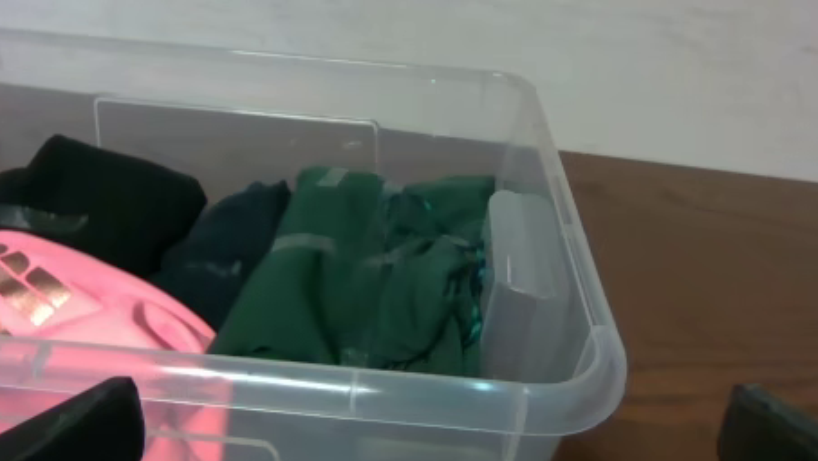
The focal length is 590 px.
Q1. left or right to line up w/ the green garment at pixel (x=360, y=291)? Tell me briefly.
A1. Pretty sure it's left.

Q2. How far forward must the end effector still travel before its fingertips come level with the container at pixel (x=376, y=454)? Tell me briefly.
A2. That'd be 54 mm.

Q3. How far should the end effector advance along its axis to be level with the green garment? Tell me briefly.
A3. 182 mm.

Q4. What planar move lines the claw up with the container, no forward motion? Answer in a sentence.
A4. The move is 16 mm to the left and 63 mm down.

Q5. In this picture, the cloth at pixel (x=212, y=261) is left of the gripper or right? Tell me briefly.
A5. Left!

